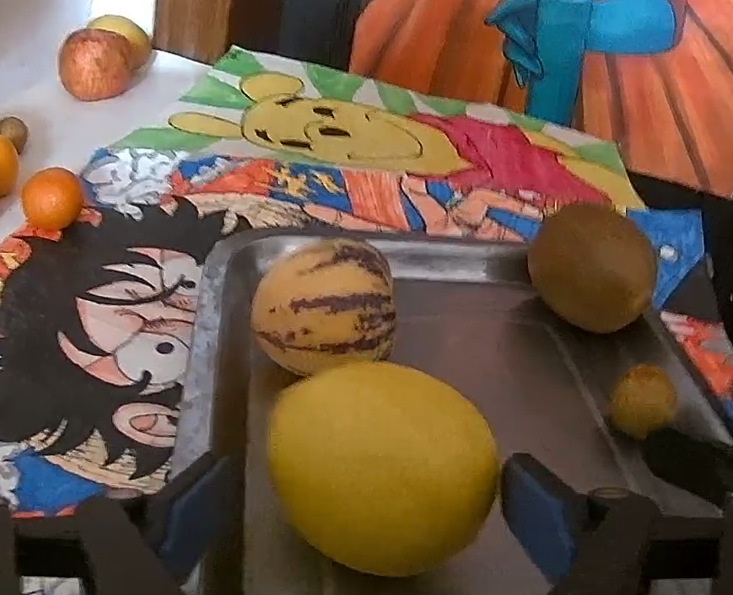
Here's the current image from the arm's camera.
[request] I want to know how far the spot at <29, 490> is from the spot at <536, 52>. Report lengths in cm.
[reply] 76.1
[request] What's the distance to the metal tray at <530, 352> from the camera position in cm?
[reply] 25.9
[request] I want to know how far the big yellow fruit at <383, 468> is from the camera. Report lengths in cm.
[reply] 12.5
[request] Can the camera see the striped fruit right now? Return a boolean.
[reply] true
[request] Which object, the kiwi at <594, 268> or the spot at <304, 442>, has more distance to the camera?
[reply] kiwi at <594, 268>
